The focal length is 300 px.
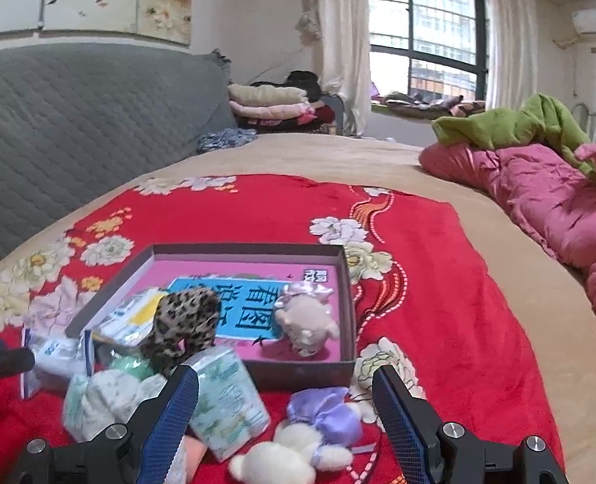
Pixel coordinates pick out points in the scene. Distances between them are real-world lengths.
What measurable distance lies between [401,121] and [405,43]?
1.268 m

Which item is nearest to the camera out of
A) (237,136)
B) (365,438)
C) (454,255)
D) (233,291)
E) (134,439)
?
(134,439)

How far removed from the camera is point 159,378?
17.3 centimetres

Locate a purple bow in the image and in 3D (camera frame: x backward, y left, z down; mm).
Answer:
(340, 420), at (-188, -32, 125)

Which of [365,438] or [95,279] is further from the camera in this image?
[95,279]

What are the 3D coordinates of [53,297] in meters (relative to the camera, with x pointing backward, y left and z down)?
(-0.352, 0.380, 0.069)

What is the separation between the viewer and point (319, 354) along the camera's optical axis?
0.882 ft

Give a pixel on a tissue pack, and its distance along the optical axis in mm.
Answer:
(226, 403), 187 mm

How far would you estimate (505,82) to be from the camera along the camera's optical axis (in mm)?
2140

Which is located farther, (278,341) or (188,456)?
(278,341)

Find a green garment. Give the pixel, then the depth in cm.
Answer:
(513,125), 81.7 cm

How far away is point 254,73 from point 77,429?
2873 millimetres

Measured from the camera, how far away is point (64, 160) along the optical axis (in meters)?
0.663

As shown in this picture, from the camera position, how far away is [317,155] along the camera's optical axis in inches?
47.17

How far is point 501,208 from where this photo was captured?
0.775 meters

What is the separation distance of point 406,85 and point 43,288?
382.2 centimetres

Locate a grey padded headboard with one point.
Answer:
[23,140]

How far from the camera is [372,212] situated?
0.608 meters

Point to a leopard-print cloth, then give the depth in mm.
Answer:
(182, 323), 200 mm

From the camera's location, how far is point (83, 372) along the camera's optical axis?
20.6cm

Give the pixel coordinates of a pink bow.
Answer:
(304, 319)

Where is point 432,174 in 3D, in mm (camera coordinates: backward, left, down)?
(-1054, -505, -271)

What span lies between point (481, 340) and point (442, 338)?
0.052 meters
